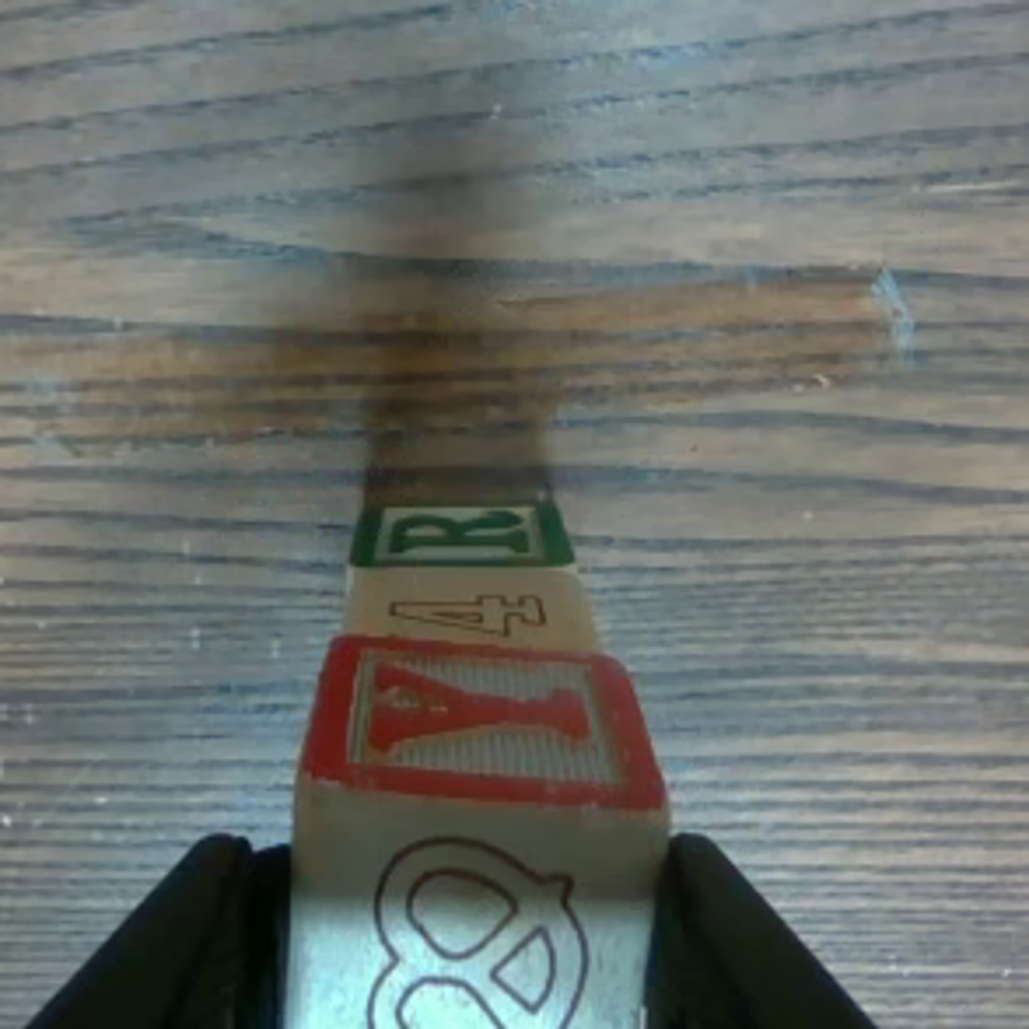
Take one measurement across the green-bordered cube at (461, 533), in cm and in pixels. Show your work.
True size ~ 2.9 cm
Opposite edges: (358, 533), (565, 533)
Size in pixels = 565 - 358 = 207 px
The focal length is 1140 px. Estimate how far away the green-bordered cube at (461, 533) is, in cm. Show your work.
Distance from the camera = focal length * true size / size in pixels = 1140 * 2.9 / 207 = 16.0 cm
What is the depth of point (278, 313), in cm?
16.7
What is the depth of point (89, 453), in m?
0.174
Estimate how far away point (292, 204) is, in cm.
16.3
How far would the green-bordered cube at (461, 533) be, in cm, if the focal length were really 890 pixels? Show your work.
Distance from the camera = focal length * true size / size in pixels = 890 * 2.9 / 207 = 12.5 cm
